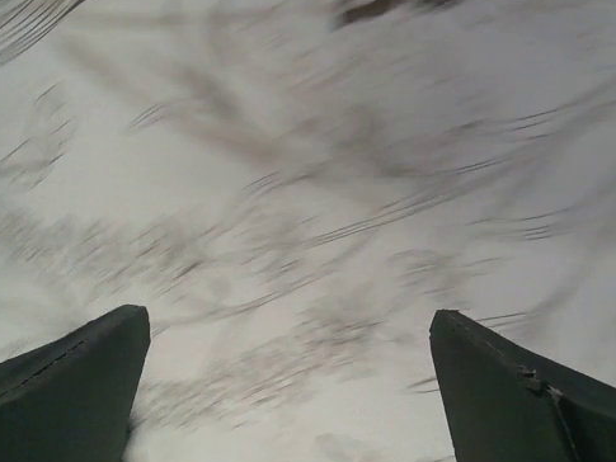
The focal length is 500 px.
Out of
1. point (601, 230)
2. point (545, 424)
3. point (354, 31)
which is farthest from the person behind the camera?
point (354, 31)

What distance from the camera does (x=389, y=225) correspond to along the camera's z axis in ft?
0.77

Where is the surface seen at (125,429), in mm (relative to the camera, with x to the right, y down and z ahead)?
(-48, 53, 127)

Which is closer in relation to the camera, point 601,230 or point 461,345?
point 461,345

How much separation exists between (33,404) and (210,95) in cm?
20.1

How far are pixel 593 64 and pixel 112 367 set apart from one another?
0.721 feet

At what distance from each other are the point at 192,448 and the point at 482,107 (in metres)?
0.22

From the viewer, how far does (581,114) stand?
0.710ft

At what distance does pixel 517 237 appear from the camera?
0.22 metres

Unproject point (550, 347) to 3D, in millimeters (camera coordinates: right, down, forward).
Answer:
(107, 51, 218)

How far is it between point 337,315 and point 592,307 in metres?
0.11

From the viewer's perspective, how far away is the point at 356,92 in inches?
9.45

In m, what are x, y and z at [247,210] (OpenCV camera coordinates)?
(-0.031, -0.010, 0.253)

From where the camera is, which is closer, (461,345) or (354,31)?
(461,345)

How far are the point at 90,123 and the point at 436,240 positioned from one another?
0.639 feet

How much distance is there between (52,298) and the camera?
0.28 metres

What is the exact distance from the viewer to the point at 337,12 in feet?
0.80

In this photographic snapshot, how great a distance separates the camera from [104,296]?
0.27 m

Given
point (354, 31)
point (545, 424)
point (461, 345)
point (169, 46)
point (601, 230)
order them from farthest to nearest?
point (169, 46) > point (354, 31) > point (601, 230) > point (461, 345) > point (545, 424)

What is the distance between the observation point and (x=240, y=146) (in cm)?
25.4

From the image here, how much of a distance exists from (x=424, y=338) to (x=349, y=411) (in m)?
0.05

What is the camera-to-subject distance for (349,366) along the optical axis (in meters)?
0.24

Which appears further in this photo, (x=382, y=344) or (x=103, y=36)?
(x=103, y=36)
